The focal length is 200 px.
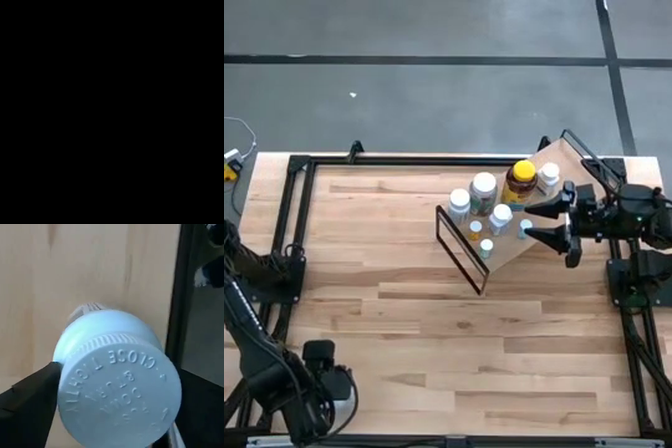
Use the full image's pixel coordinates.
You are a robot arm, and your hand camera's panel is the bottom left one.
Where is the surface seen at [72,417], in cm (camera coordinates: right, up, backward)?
(-1.6, -3.3, -8.1)

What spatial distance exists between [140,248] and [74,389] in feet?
0.548

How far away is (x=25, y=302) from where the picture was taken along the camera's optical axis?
0.616 ft

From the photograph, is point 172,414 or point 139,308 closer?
point 172,414

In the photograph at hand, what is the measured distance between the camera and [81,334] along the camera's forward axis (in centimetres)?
9.9

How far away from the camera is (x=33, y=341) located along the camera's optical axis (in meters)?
0.196

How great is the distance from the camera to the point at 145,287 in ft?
0.683

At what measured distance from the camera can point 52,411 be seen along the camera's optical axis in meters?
0.088

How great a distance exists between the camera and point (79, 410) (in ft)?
0.266

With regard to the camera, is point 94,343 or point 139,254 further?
point 139,254

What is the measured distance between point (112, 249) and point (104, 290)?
0.039 metres

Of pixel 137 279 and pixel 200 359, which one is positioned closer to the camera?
pixel 137 279

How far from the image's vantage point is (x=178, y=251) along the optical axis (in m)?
0.207

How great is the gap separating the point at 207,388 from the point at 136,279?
0.149 m

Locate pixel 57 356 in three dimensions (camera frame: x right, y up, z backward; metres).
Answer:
(-0.029, -0.011, -0.104)

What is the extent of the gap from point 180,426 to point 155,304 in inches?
5.68

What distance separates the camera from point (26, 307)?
0.189 metres
